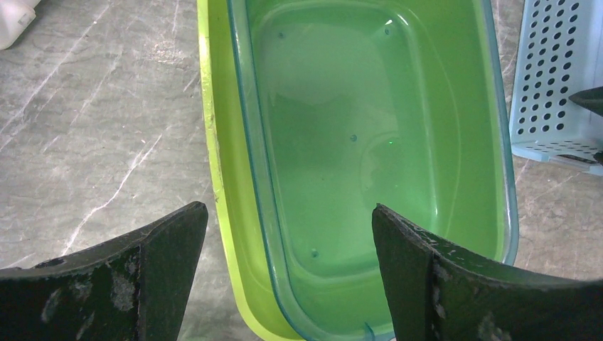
[request] Figure out the distance from the fingertips to the container at [555, 128]. (Unit: centimetres) Answer in JSON.
[reply] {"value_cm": 38.3}
